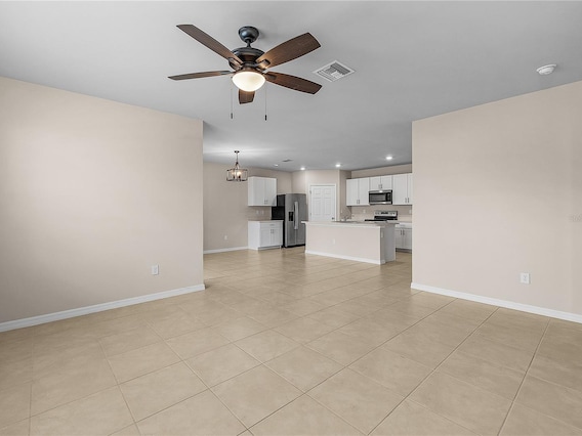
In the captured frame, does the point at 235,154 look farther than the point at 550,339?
Yes

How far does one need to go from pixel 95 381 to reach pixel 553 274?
464 cm

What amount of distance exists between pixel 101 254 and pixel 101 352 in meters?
1.41

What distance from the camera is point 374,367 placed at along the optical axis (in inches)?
88.0

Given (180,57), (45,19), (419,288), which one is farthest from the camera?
(419,288)

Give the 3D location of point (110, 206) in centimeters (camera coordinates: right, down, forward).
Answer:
(-226, -15, 344)

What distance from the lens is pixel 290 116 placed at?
13.8 ft

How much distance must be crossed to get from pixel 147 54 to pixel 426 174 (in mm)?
3832

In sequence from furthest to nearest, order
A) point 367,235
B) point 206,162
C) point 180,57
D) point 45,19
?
point 206,162 → point 367,235 → point 180,57 → point 45,19

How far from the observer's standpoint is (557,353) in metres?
2.55

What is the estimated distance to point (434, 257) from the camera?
168 inches

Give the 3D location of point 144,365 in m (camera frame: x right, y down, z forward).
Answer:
(-1.16, 1.18, 2.21)

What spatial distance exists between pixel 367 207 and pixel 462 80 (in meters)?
6.59

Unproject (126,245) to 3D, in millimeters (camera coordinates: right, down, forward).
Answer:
(-2137, 352, 3584)

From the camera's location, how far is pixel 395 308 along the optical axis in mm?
3587

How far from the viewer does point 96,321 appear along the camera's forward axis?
3051 millimetres

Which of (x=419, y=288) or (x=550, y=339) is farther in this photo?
(x=419, y=288)

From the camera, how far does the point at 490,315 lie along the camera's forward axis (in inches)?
134

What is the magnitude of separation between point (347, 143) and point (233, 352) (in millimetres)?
4737

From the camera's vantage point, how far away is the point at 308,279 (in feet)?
16.4

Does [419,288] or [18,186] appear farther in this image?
[419,288]

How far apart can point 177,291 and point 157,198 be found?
1363 millimetres

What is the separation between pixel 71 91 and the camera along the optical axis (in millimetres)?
3139
